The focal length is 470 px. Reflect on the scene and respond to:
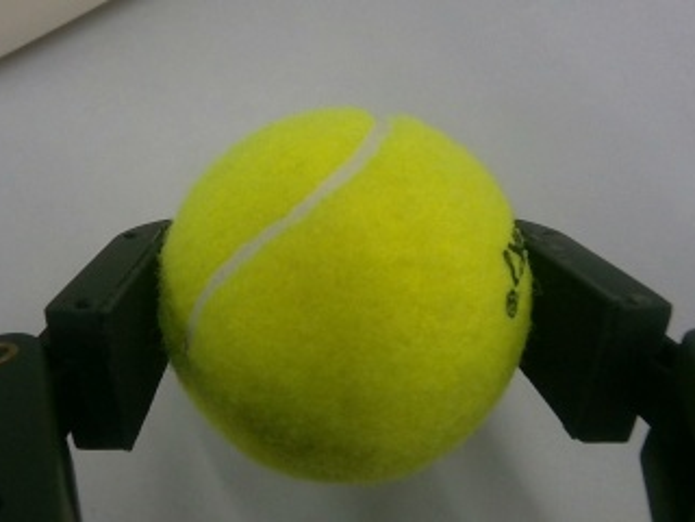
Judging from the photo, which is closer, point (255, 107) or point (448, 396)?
point (448, 396)

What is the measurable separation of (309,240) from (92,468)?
91mm

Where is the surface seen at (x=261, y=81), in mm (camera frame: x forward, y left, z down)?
(148, 28, -57)

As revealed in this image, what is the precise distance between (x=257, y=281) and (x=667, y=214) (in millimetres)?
127

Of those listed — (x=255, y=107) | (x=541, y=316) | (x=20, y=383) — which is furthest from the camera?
(x=255, y=107)

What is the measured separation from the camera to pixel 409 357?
6.9 cm

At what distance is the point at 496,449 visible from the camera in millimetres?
120

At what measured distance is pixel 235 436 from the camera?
7.5cm

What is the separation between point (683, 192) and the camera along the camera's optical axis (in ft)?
0.471

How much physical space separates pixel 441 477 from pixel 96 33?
17.1 centimetres

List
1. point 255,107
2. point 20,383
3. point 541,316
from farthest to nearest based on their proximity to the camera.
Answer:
point 255,107, point 541,316, point 20,383

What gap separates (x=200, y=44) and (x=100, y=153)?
0.049 metres

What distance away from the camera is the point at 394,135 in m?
0.078

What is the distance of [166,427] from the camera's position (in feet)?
0.381

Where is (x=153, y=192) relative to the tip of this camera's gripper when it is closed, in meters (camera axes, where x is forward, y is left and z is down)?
(0.022, 0.055, -0.027)

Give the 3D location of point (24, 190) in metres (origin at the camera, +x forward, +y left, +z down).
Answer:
(0.133, 0.098, -0.021)

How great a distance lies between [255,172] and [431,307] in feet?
0.114

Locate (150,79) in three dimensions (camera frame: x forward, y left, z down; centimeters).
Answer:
(14.7, 6.4, -5.9)

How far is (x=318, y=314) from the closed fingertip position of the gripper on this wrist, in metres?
0.044

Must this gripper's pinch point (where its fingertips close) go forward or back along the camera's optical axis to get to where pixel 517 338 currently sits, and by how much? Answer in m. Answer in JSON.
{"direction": "back", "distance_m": 0.031}

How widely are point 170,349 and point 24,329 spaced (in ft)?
0.235

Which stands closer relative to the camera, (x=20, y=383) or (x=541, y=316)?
(x=20, y=383)

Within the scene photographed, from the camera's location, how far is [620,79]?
0.154 m

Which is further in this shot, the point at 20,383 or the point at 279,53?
the point at 279,53

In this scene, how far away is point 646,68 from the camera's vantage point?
15.6cm

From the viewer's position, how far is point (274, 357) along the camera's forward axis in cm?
6.9

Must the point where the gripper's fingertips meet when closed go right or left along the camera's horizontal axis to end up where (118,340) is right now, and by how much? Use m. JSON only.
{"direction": "left", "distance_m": 0.033}
